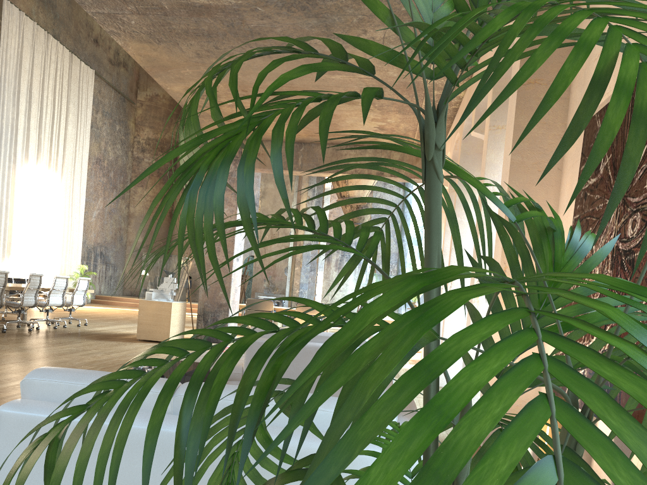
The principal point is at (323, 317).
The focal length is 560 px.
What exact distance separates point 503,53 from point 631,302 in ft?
0.67

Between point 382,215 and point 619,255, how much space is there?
13973 millimetres

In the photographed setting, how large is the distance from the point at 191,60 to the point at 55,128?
14037mm

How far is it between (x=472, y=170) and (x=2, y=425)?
6.60 metres

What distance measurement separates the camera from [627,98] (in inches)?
13.9

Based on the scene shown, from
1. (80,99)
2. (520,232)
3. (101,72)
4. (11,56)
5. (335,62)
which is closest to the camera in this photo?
(520,232)

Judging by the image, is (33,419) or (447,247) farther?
(447,247)

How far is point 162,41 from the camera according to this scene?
6.47 meters

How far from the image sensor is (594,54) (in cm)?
367

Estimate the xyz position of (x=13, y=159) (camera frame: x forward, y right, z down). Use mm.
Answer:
(16670, -9304, -4749)

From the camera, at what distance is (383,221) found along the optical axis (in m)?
1.24

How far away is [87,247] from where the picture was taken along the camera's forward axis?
2154cm

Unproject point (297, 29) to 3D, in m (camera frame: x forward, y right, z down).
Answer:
(5.89, -0.28, -3.06)

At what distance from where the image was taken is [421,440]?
0.28 metres

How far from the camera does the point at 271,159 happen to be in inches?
24.2

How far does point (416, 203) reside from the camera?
148ft

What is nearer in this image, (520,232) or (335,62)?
(520,232)

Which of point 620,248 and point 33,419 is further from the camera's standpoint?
point 620,248

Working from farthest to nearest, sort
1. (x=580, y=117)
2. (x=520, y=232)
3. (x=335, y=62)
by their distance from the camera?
(x=335, y=62), (x=520, y=232), (x=580, y=117)

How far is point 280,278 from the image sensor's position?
57.1 feet

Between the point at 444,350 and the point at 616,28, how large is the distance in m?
0.29

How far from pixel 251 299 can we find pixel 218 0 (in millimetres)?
7585

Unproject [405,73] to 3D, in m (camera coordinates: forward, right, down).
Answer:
(6.79, 1.01, -2.98)
